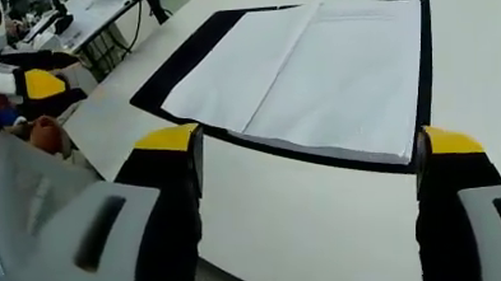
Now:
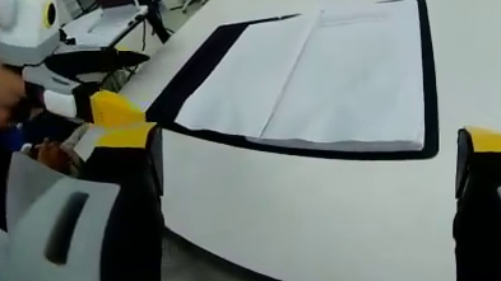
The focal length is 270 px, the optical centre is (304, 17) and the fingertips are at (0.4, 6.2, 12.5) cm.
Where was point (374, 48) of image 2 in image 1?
[370, 49]
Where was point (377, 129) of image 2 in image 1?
[365, 137]
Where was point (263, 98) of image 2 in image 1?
[250, 91]
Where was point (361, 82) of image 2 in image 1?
[354, 84]
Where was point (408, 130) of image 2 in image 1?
[397, 142]
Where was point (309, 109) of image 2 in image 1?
[296, 109]
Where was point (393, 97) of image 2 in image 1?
[385, 104]
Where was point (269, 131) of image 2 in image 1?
[253, 127]
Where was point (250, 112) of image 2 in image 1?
[236, 105]
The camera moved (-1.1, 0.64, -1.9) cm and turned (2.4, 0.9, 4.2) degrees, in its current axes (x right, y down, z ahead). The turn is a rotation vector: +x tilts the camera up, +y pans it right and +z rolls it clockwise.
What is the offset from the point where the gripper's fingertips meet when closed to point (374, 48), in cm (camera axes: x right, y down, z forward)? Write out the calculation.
Same point in image 1: (370, 49)
Lens distortion: small
Corrected for the turn = (370, 49) rotated by (-2.4, -0.9, -4.2) degrees = (368, 56)
Disparity in y = 56 - 48 = 8 px, too small to triangulate
Depth ≈ 37.0 cm
Right of the camera ≈ 9.9 cm
Down from the camera ≈ 4.5 cm
Offset = (right, down, depth) - fingertips = (9.9, 4.5, 37.0) - (0.4, 6.2, 12.5) = (9.5, -1.7, 24.5) cm
Is that point where the fingertips would close? no
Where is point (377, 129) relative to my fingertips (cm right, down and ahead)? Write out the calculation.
Same point in image 1: (365, 137)
Lens distortion: significant, but it mostly cancels in the depth
Corrected for the turn = (365, 137) rotated by (-2.4, -0.9, -4.2) degrees = (371, 146)
Disparity in y = 146 - 129 = 17 px
Pixels from centre = 146 - 17 = 129 px
Depth = (focal length · move down - pixels from centre · move ahead) / disparity = (270 · 0.64 - 129 · (-1.9)) / 17 = (172.8 - (-245.1)) / 17 = 417.9 / 17 = 24.6 cm
Right of the camera ≈ 7.4 cm
Down from the camera ≈ 11.3 cm
Offset = (right, down, depth) - fingertips = (7.4, 11.3, 24.6) - (0.4, 6.2, 12.5) = (7.0, 5.1, 12.1) cm
Is that point where the fingertips would close? no
